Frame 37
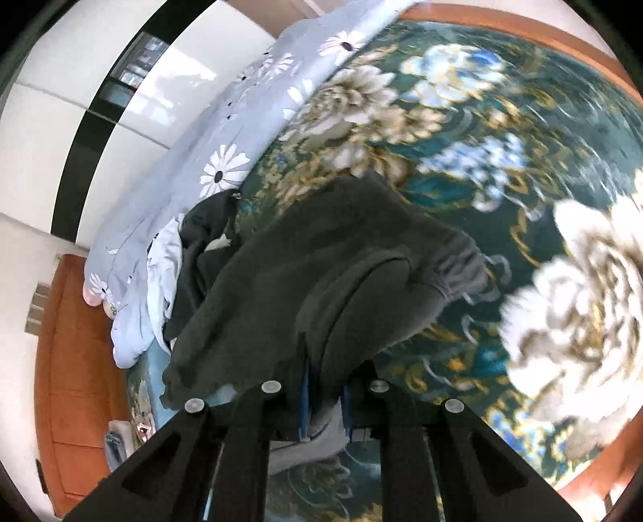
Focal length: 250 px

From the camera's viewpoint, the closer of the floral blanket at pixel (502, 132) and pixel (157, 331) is the floral blanket at pixel (502, 132).
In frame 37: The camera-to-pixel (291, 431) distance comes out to 0.07 m.
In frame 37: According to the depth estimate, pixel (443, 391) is 0.18 m from the camera.
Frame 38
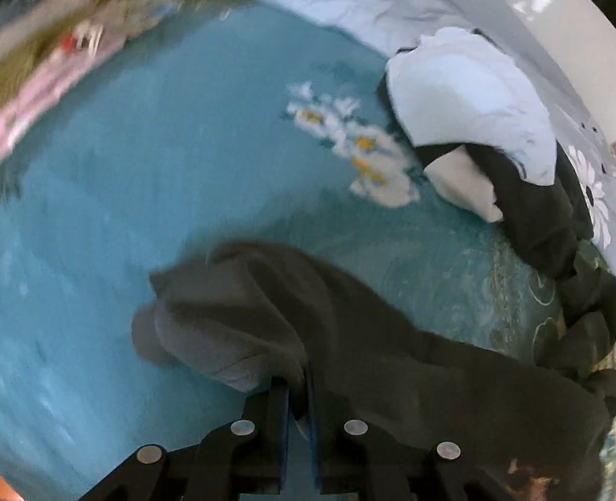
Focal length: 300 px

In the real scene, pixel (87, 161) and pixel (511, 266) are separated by 0.48 m, point to point.
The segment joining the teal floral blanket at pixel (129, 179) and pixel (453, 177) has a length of 0.32 m.
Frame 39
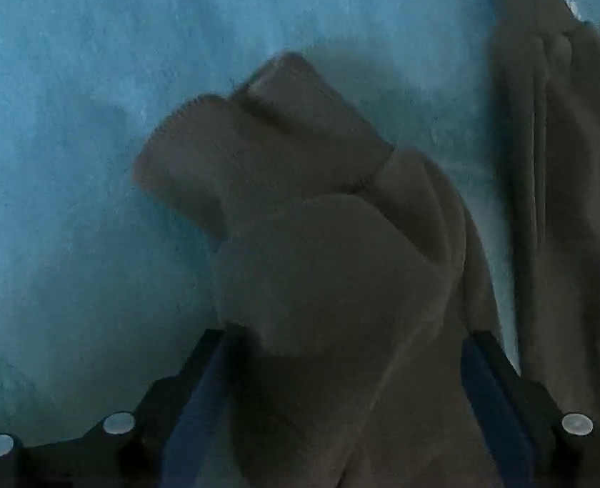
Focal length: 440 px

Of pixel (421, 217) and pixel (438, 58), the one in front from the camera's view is pixel (421, 217).
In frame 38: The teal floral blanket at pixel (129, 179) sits 0.23 m from the camera.
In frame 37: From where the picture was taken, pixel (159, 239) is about 0.59 m away.
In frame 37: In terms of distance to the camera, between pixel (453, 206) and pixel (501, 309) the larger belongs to pixel (453, 206).
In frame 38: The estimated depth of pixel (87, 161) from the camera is 0.23 m.
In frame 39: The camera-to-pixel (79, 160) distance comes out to 0.12 m.
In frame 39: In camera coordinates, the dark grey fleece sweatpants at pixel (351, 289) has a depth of 0.13 m.
